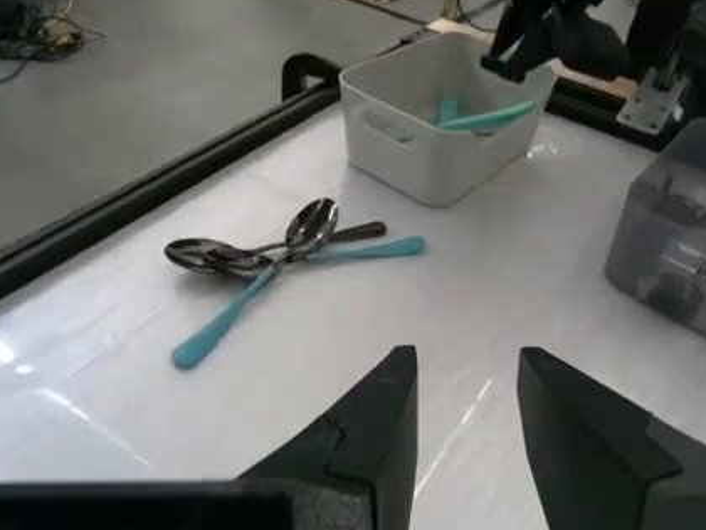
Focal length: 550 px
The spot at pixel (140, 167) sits 1.96 m from the camera.
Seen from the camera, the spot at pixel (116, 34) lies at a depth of 2.73 m.
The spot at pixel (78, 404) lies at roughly 0.34 m from the camera.
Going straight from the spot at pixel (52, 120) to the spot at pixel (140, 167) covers 0.48 m.
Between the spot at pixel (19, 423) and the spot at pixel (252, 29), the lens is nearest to the spot at pixel (19, 423).
